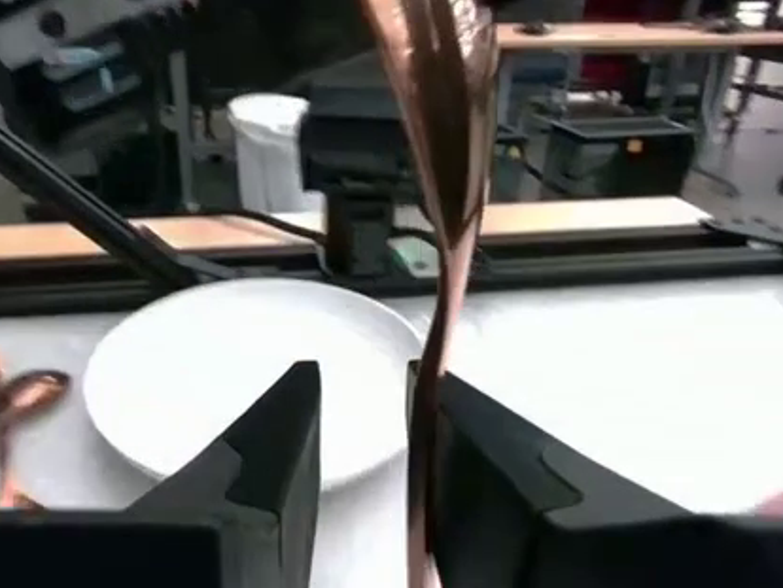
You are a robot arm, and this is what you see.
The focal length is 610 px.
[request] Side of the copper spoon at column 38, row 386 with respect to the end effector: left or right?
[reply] left
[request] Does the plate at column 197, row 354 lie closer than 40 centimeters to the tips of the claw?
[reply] yes
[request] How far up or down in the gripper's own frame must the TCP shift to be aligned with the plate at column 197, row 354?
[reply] down 12.7 centimeters
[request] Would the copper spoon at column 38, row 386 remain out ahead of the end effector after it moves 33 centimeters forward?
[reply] no
